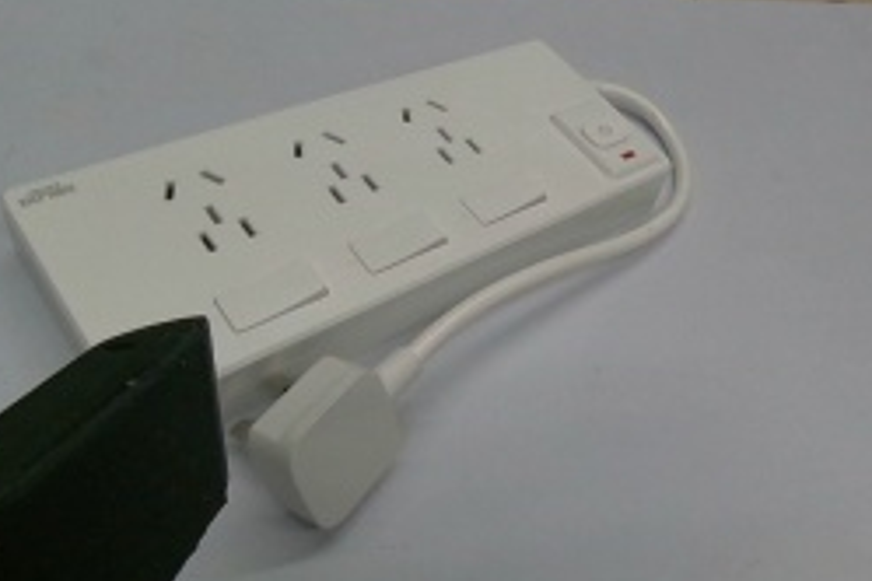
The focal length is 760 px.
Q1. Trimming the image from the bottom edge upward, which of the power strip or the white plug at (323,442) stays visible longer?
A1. the power strip

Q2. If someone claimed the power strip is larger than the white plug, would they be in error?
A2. no

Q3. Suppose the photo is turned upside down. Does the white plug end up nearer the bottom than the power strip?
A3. no

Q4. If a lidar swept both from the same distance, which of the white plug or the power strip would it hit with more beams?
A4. the power strip

